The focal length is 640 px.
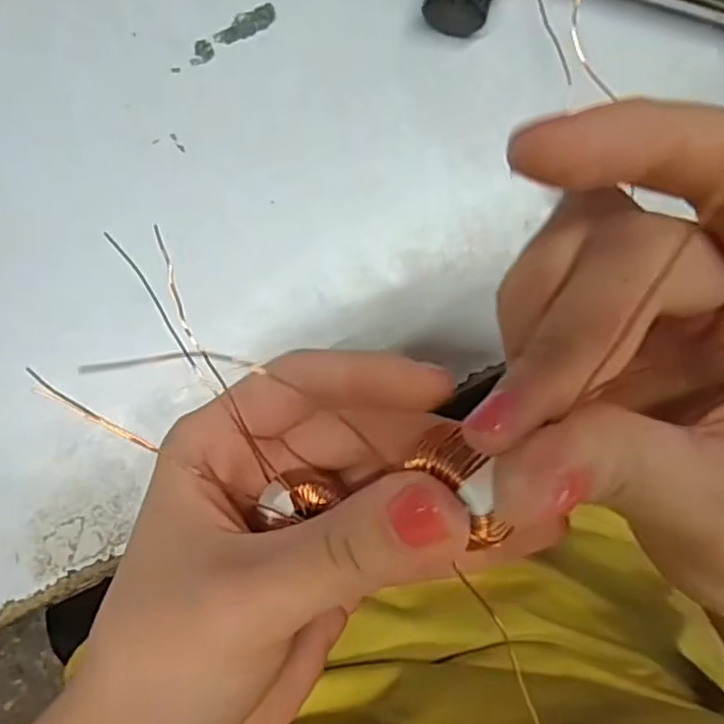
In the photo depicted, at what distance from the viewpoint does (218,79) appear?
8.64 inches

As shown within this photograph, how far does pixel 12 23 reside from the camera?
0.212m

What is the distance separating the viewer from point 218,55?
0.219m

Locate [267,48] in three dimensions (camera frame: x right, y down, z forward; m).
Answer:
(-0.035, -0.112, 0.222)

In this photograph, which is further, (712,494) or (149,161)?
(149,161)

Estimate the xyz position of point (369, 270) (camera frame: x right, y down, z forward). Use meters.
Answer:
(0.001, -0.032, 0.221)

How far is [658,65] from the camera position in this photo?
0.757ft

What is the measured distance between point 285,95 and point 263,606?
0.561ft

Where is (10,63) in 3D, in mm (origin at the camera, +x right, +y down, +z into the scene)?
(-127, -108, 212)

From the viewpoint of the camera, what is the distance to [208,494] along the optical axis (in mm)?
160

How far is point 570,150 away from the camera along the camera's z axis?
0.354 ft

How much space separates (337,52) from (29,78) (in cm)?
11.2

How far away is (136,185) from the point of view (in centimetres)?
21.6

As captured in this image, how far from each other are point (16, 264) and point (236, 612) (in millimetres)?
152

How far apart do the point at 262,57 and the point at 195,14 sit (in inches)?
1.12

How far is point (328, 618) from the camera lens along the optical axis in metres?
0.178

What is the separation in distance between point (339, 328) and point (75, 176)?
10.9 cm

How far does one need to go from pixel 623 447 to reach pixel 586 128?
2.14 inches

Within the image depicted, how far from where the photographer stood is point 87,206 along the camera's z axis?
21.4 cm

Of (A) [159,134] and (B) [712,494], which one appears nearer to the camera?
(B) [712,494]
